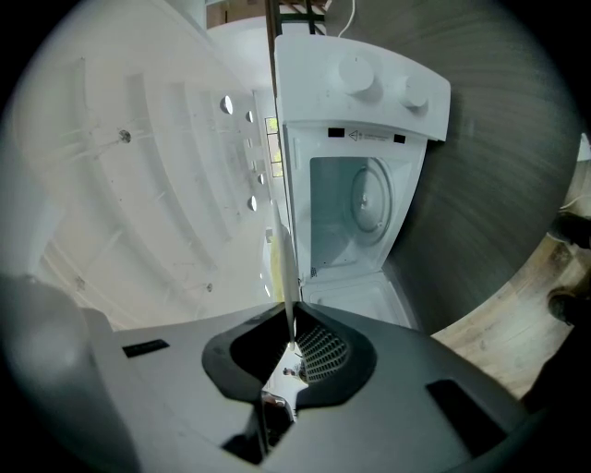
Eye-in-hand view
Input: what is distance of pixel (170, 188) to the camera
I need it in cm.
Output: 272.4
